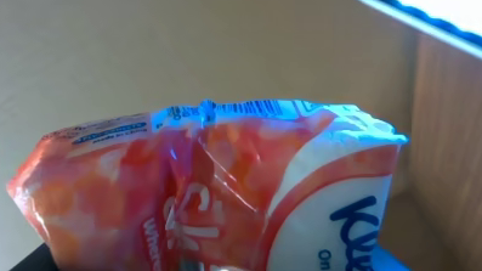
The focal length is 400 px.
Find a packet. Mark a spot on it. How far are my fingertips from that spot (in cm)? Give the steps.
Where the fingertips would meet: at (212, 222), depth: about 9.5 cm
Packet: at (173, 196), depth: about 7.1 cm
Forward = object depth - fingertip depth = 7.1 - 9.5 = -2.4 cm
Right of the fingertips: about -0.7 cm
Down from the fingertips: about -1.4 cm
Total distance = sqrt(forward^2 + right^2 + down^2) = sqrt((-2.4)^2 + (-0.7)^2 + (-1.4)^2) = 2.9 cm
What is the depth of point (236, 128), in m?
0.071
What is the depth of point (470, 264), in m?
0.602
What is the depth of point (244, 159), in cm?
6.9
